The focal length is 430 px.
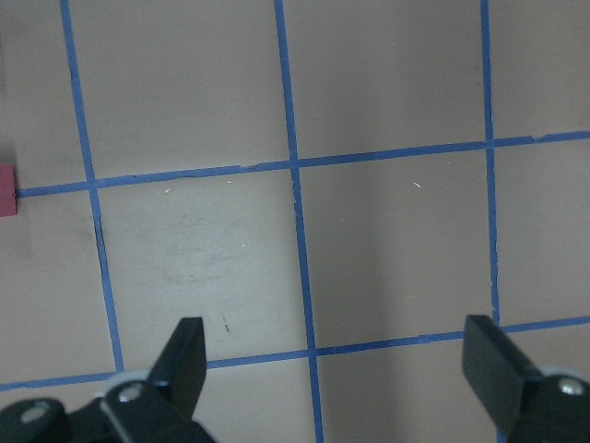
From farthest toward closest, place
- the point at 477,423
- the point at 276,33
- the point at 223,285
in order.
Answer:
the point at 477,423, the point at 223,285, the point at 276,33

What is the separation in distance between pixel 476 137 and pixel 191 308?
0.406 m

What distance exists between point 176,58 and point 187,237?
0.683ft

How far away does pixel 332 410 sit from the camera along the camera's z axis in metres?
0.556

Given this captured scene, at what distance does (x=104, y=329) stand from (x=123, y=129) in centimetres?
24.4

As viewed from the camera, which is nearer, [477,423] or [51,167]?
[51,167]

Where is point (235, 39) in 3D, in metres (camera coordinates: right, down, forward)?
(-0.077, -0.208, 0.495)

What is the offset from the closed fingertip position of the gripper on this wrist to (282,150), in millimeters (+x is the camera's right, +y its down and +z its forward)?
(-35, -121, 354)

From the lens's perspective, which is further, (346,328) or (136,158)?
(346,328)

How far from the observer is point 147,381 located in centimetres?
10.6

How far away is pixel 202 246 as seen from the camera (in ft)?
1.715

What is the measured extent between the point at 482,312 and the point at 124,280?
1.473 feet

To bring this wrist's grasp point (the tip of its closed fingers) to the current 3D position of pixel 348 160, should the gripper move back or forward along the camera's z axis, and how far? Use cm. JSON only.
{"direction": "forward", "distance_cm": 35.9}

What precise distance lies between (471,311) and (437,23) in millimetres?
355

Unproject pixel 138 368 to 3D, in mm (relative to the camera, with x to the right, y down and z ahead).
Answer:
(-204, 185, 537)

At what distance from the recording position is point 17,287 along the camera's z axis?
20.35 inches

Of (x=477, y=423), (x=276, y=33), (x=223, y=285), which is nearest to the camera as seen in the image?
(x=276, y=33)

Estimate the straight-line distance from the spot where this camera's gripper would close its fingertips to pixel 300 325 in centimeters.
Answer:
39.3

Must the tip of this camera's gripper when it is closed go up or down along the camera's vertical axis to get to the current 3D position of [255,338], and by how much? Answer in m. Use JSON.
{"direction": "down", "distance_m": 0.109}

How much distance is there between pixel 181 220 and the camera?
1.697ft

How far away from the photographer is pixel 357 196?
524 mm

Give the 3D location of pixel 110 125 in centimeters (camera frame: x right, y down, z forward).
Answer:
(-22.3, -11.0, 50.0)

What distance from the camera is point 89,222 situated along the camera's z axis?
0.512 meters

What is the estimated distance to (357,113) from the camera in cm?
51.3

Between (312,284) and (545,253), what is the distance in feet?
0.981

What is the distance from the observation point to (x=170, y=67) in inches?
19.50
